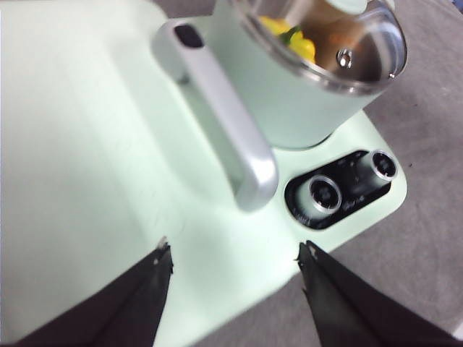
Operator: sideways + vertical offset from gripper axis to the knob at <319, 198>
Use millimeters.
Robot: 64 millimeters right, 38 millimeters down
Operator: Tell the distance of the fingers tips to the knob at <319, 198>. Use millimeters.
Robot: 151 millimeters
